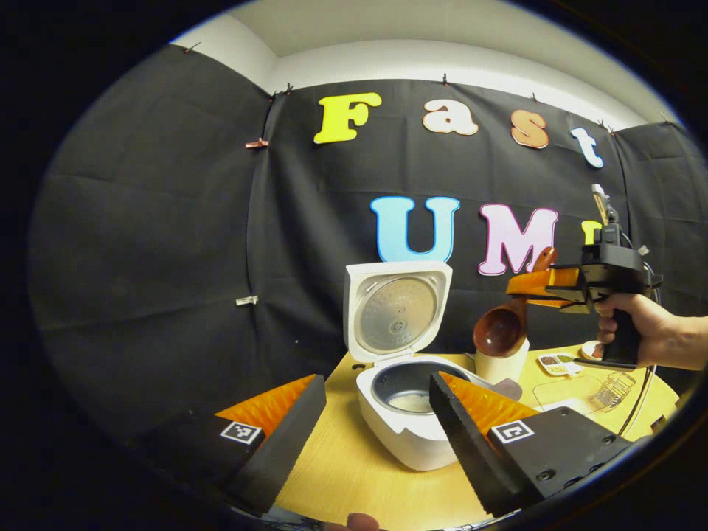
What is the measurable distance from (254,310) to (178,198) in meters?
0.59

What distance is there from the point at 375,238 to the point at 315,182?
36.4cm

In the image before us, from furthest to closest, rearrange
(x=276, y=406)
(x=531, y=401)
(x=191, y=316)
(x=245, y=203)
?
(x=245, y=203)
(x=191, y=316)
(x=531, y=401)
(x=276, y=406)

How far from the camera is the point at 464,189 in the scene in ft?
2.59

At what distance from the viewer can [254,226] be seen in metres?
0.91

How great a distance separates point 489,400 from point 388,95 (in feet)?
3.99

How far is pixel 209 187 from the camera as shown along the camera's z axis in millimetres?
689

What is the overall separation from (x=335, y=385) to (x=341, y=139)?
1.03 meters

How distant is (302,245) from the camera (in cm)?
91.4

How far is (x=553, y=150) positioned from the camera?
615 millimetres

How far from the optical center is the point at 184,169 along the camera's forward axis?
568 millimetres

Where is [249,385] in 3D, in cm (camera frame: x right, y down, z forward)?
(-45.5, 57.0, 81.3)

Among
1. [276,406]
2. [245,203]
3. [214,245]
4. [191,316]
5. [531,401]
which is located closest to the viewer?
[276,406]

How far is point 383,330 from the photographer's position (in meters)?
0.48

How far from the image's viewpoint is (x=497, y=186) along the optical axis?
0.75 meters

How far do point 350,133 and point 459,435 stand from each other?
106.6 cm

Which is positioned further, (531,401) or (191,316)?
(191,316)

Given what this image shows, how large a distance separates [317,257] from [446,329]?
0.59m

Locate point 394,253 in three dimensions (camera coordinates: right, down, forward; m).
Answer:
(0.147, -0.051, 0.854)

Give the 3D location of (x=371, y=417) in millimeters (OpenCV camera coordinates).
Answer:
(26, 328, 363)

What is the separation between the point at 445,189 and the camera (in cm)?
80.4

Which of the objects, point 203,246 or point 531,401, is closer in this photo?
point 531,401

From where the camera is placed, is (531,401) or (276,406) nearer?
(276,406)
